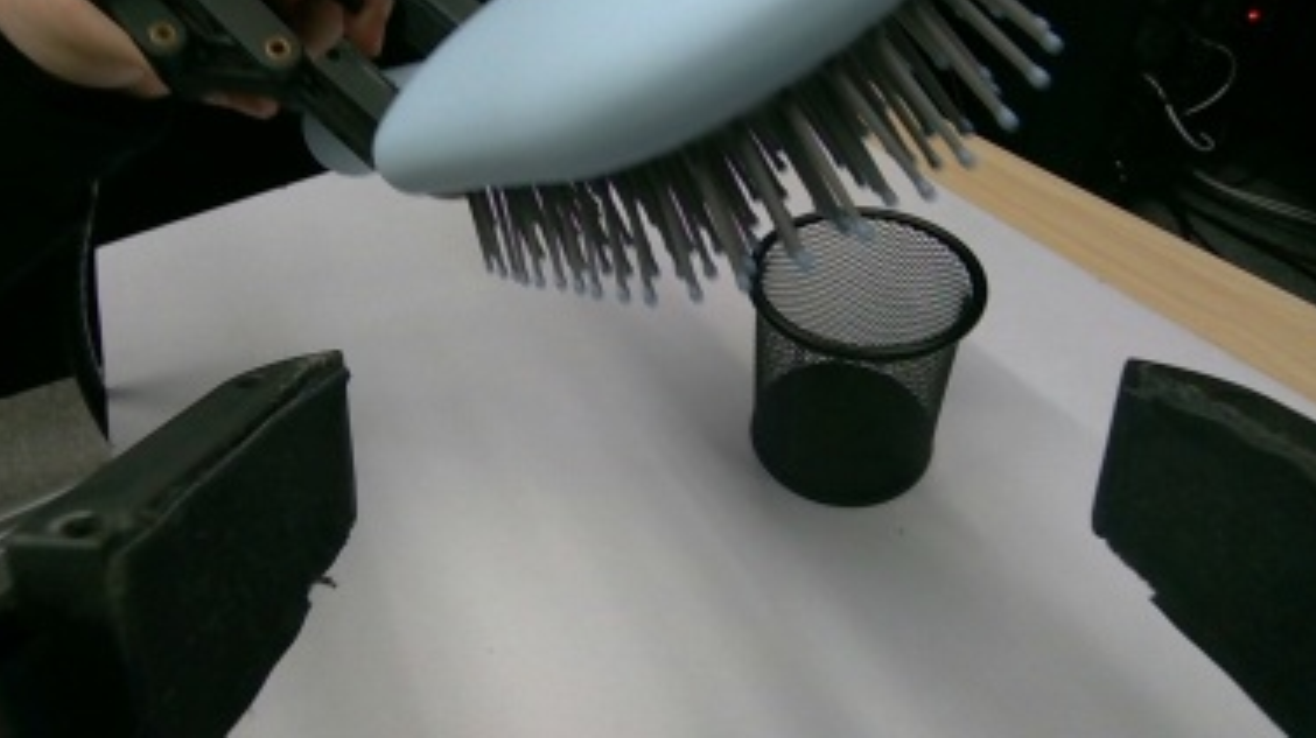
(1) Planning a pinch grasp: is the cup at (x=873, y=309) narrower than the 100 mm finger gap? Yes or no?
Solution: yes
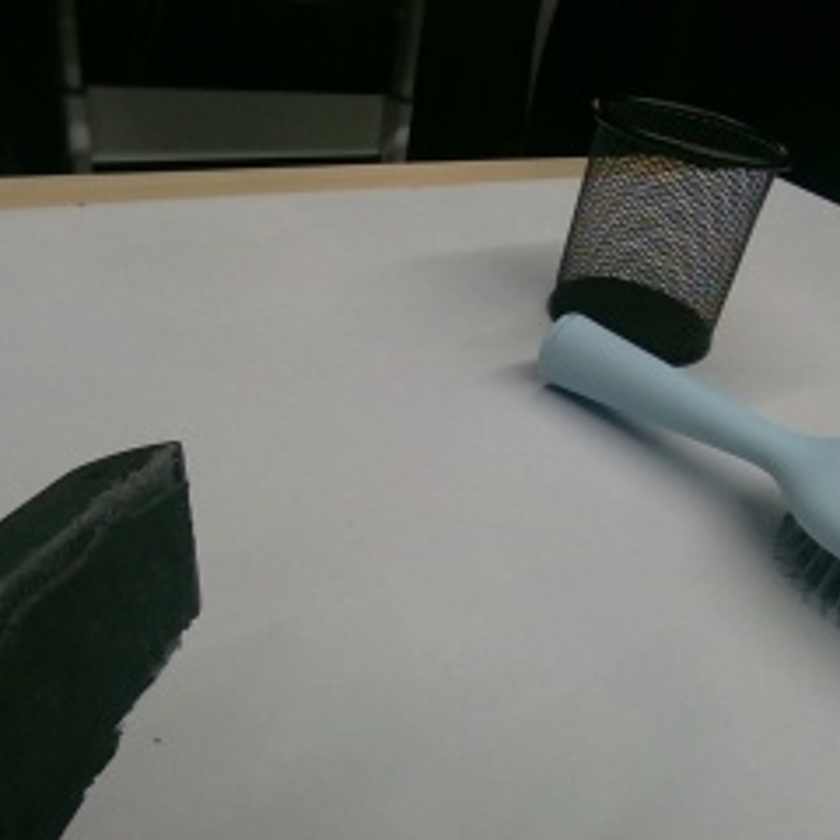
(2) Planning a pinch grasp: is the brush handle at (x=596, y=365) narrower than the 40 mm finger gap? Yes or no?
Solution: yes
